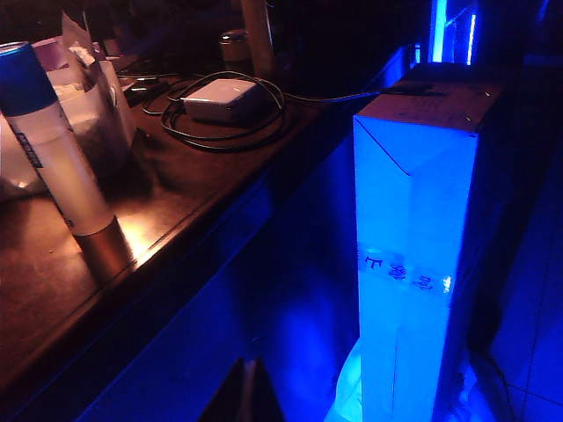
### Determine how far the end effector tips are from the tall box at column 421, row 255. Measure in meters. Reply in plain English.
The tall box at column 421, row 255 lies roughly 0.370 m from the fingertips.

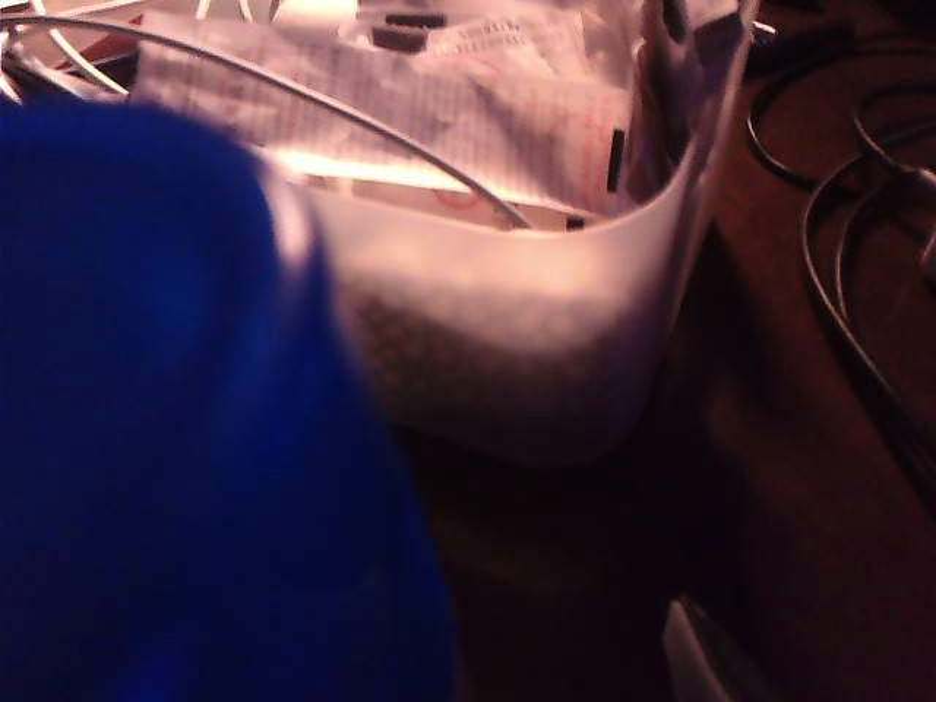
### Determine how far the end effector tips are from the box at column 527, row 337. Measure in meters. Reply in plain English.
The box at column 527, row 337 lies roughly 0.070 m from the fingertips.

